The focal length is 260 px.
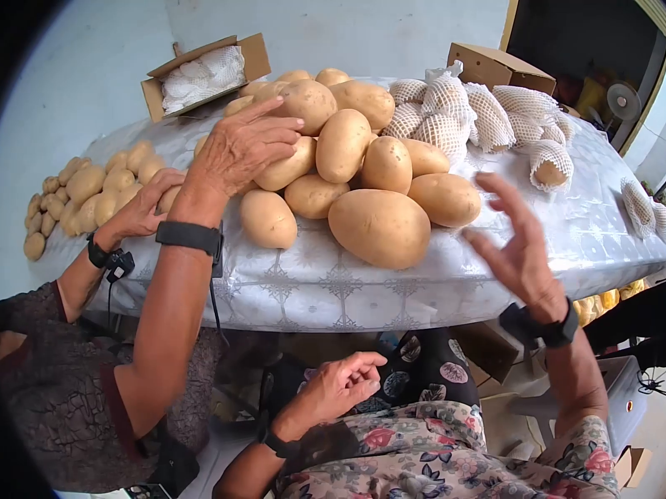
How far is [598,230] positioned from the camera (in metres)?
0.298

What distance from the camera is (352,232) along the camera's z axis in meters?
0.279

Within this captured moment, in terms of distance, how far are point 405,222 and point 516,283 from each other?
0.127 metres

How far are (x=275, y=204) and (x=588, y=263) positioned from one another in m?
0.515

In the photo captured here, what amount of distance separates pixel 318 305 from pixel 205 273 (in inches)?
6.47

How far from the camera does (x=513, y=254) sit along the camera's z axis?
19.0 centimetres

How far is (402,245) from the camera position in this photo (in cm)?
25.7

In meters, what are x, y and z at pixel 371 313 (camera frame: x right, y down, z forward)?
(0.054, 0.090, 0.348)

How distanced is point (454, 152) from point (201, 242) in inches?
15.51

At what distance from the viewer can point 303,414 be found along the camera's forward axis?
250 millimetres

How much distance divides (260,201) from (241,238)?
8.2cm

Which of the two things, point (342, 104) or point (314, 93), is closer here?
point (314, 93)

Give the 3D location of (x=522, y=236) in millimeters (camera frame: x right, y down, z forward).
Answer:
(164, -13, 179)

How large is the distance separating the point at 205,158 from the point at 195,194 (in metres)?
0.041

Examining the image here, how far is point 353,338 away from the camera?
963mm

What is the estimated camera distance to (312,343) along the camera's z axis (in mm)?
1006

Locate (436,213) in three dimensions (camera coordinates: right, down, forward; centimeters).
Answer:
(12.9, -4.7, 30.2)

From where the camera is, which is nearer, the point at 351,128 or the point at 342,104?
the point at 351,128

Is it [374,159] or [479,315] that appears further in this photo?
[479,315]

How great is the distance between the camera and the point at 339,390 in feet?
0.890

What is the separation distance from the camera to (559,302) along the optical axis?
0.580ft
